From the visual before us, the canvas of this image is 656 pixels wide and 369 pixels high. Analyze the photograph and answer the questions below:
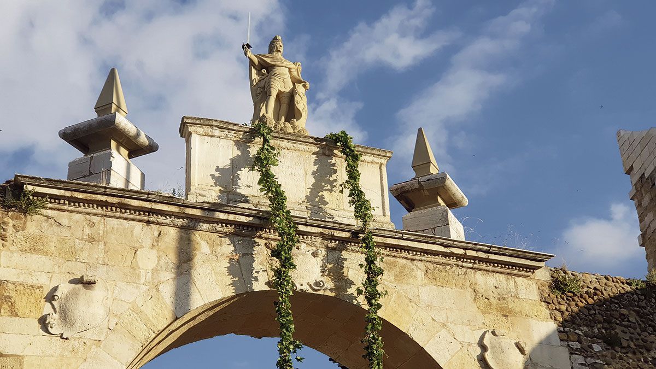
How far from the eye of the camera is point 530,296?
10539mm

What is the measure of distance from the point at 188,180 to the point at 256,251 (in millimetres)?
1068

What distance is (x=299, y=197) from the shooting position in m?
10.2

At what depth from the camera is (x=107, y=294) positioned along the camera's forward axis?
8.72 meters

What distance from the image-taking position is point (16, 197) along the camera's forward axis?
888 cm

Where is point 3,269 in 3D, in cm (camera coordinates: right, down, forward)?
(-287, 75, 852)

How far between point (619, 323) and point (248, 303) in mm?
4191

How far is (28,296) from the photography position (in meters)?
8.48

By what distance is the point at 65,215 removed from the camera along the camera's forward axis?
8992mm

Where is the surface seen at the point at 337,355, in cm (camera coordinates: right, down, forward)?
(10, 189, 1066)

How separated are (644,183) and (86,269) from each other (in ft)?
26.5

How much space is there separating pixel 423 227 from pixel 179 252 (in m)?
3.12

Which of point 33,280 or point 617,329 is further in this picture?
point 617,329

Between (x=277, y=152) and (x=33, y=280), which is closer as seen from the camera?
(x=33, y=280)

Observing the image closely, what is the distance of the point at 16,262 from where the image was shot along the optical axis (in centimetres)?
860

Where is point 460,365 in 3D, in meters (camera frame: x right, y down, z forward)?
(1.34, 1.85, 9.80)

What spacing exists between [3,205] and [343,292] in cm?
336

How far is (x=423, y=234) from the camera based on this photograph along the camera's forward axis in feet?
33.9

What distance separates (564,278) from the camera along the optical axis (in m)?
10.8

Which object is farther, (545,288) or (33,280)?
(545,288)

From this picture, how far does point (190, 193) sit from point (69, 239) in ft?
4.48
